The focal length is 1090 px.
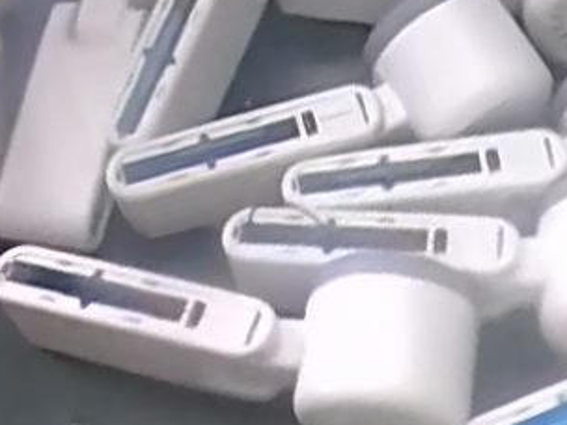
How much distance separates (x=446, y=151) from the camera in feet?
1.303

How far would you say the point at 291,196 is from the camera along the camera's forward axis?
0.392 m

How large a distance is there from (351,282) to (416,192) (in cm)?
4.9

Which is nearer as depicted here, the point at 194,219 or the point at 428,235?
the point at 428,235

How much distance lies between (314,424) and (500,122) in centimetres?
13.4

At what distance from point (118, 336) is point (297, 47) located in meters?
0.156

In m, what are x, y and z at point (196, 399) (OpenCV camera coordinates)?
(-0.031, 0.067, 0.391)

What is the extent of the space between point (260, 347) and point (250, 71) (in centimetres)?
13.8

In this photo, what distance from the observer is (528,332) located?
14.94 inches

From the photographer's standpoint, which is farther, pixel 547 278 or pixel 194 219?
pixel 194 219

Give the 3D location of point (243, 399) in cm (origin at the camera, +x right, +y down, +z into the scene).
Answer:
(-1.4, 6.6, 38.5)

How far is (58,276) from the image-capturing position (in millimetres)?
381

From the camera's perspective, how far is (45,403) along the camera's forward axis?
0.393 meters

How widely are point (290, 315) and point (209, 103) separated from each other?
0.105 metres

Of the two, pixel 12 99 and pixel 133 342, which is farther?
pixel 12 99

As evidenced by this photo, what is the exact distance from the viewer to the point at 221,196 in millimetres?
409

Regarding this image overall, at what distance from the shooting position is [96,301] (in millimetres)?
372

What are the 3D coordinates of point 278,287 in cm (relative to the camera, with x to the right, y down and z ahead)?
(-0.1, 2.6, 37.6)

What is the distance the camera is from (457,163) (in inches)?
15.46

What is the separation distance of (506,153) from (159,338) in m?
0.140

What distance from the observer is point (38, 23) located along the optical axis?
0.445 meters
